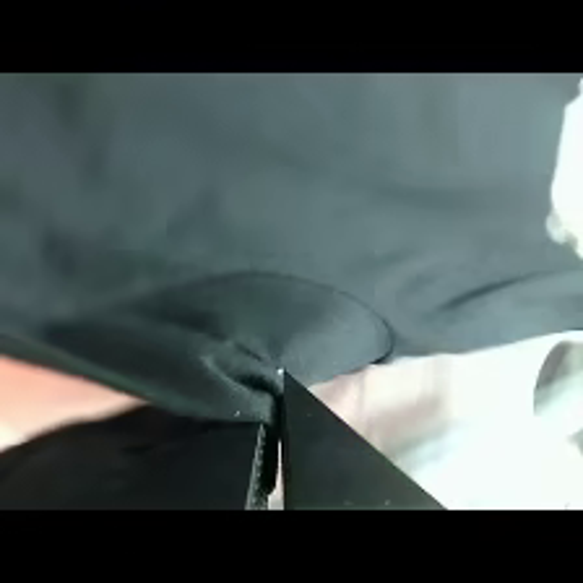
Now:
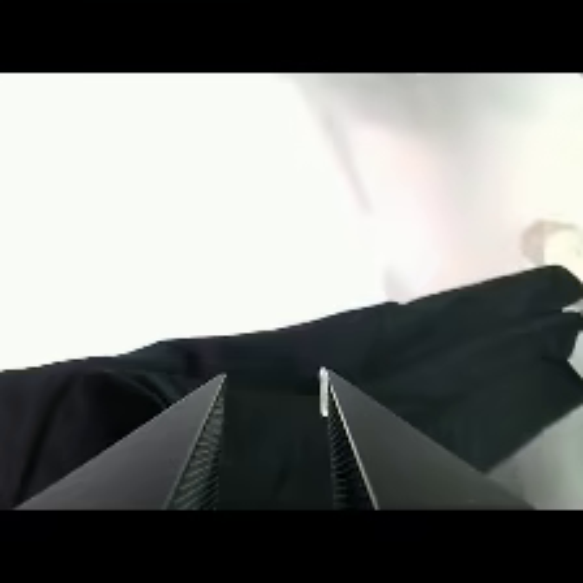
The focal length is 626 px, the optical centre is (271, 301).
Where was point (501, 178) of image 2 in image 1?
out of view
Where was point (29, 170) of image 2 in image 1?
out of view
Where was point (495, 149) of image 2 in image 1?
out of view
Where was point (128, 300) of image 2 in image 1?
out of view
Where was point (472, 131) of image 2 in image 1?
out of view
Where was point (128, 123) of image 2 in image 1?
out of view
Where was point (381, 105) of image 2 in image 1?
out of view
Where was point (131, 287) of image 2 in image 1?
out of view
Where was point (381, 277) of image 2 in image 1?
out of view
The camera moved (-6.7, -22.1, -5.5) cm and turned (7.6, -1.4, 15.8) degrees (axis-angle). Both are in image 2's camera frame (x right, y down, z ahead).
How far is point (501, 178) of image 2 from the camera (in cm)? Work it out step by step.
Same point in image 1: out of view, so can't triangulate
Depth by eye ≈ 75.1 cm
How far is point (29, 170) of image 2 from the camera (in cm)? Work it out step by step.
Same point in image 1: out of view, so can't triangulate
Depth by eye ≈ 35.3 cm
